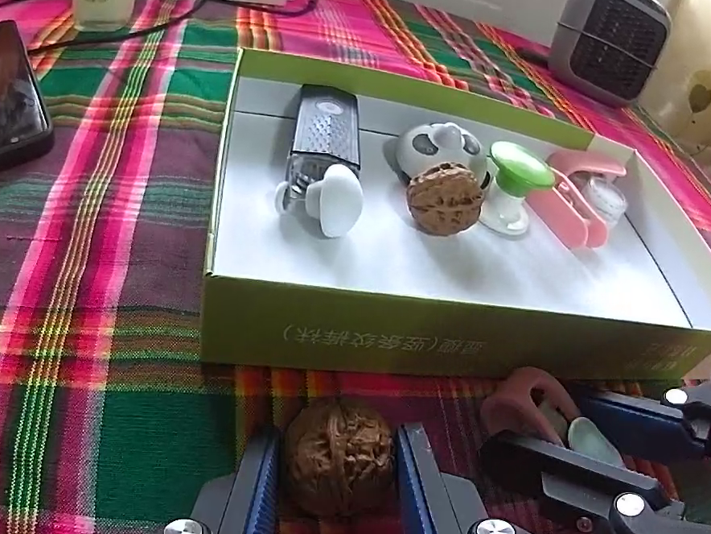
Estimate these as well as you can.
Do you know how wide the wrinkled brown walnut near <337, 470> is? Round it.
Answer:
1 inch.
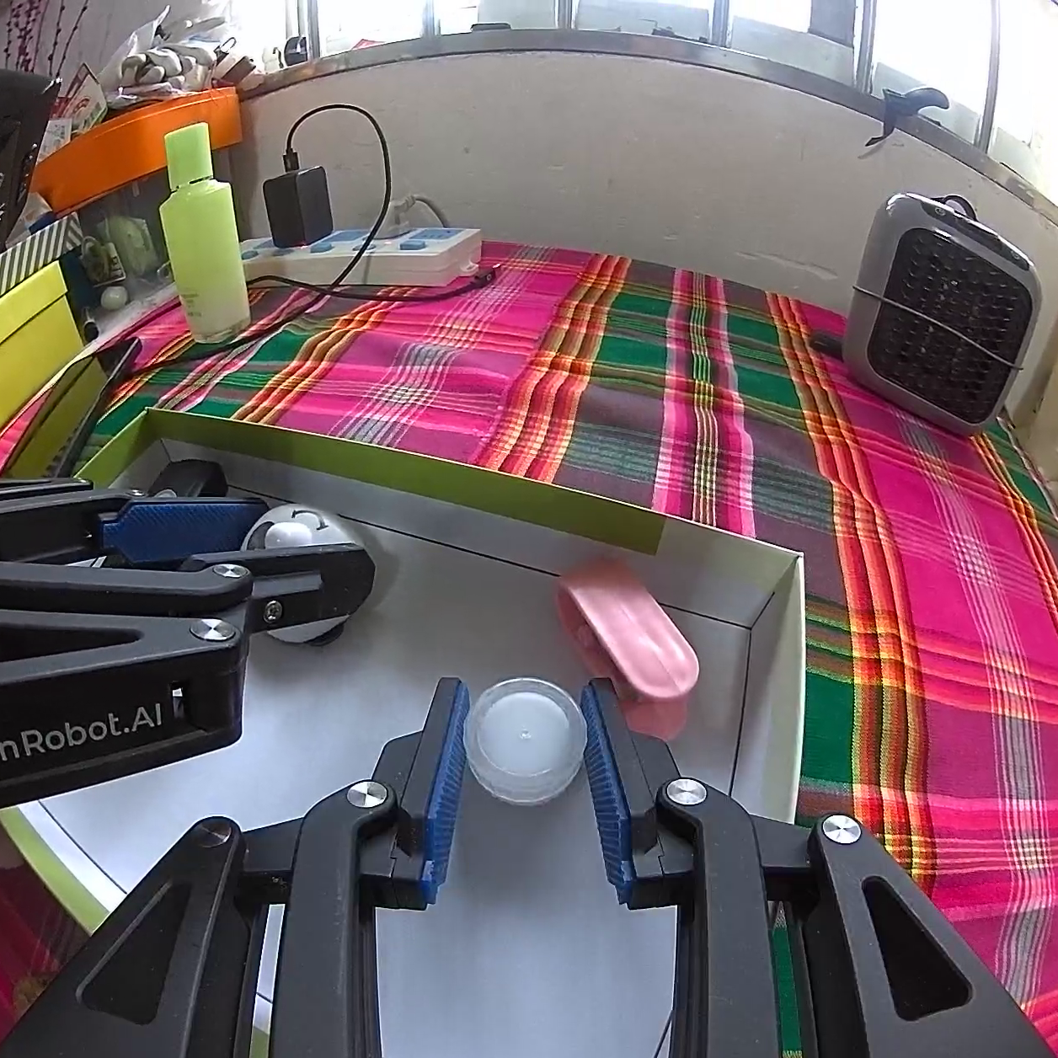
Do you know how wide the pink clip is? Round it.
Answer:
1 inch.
